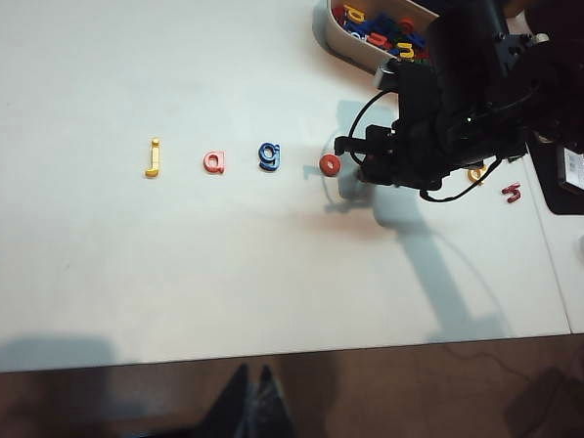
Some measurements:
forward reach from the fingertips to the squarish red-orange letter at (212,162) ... 36.3 cm
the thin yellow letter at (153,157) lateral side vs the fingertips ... Left
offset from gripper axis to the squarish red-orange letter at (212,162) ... Left 8.3 cm, down 10.8 cm
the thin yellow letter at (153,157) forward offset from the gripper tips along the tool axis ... 34.4 cm
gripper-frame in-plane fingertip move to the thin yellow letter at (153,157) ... Left 13.7 cm, down 9.5 cm
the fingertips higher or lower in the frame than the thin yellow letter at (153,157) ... Lower
